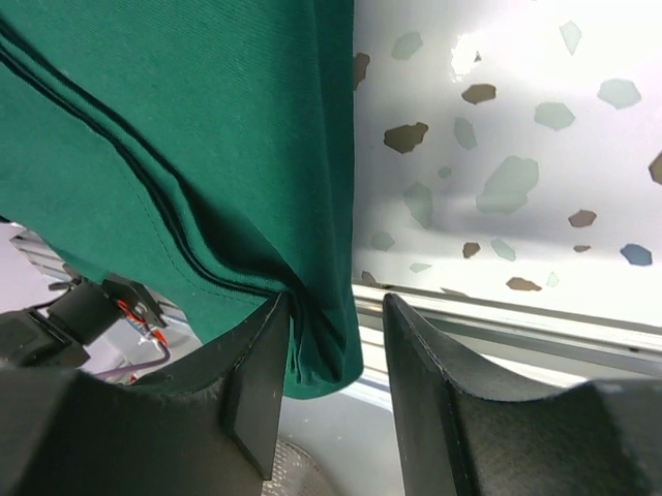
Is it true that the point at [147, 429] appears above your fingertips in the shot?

no

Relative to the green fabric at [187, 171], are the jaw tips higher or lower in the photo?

lower

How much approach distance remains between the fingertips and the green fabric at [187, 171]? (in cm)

4.6

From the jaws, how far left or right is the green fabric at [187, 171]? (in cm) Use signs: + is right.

-5.9

